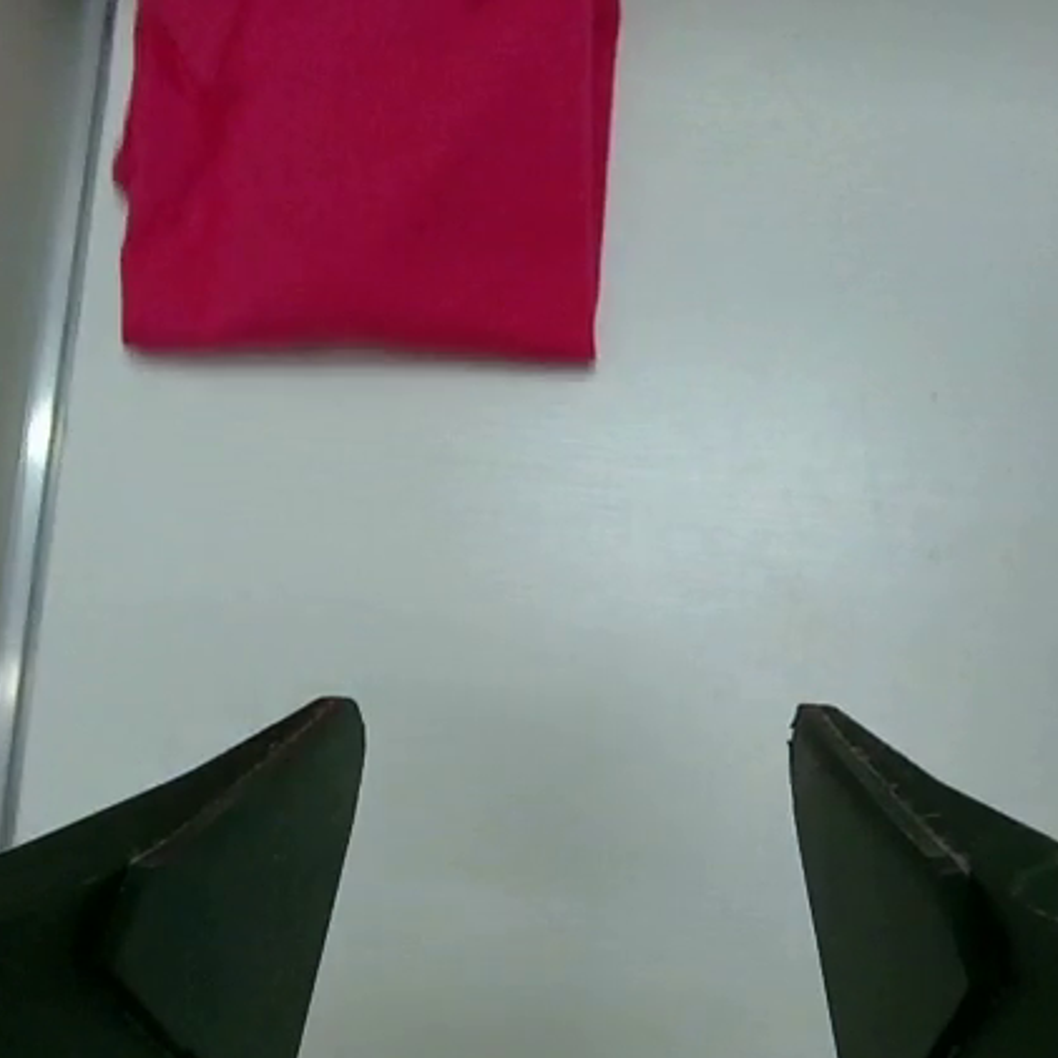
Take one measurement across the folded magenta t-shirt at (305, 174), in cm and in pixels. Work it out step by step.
Actual size ≈ 23.0 cm
Edge pixels: (114, 168), (606, 184)
Size in the image = √((606 - 114)² + (184 - 168)²) = 492 px
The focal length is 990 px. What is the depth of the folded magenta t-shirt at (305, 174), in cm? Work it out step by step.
Distance = focal length · actual size / size in the image = 990 · 23.0 / 492 = 46.3 cm
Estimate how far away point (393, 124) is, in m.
0.45
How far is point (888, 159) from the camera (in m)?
0.46
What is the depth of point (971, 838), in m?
0.09
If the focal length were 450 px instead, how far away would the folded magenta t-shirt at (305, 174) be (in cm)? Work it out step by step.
Distance = focal length · actual size / size in the image = 450 · 23.0 / 492 = 21.0 cm
